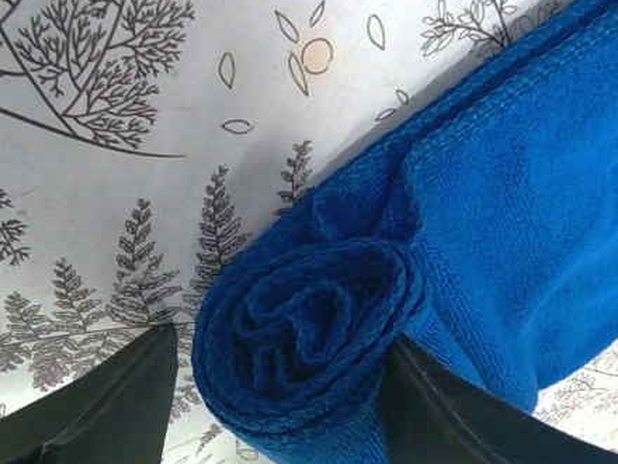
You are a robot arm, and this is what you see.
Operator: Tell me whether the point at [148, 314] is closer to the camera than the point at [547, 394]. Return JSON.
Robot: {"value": true}
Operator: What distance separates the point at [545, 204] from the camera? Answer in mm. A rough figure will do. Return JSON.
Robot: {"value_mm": 164}
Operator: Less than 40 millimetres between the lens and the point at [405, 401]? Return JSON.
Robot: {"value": false}
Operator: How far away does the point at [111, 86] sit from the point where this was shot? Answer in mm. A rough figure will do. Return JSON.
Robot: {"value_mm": 108}
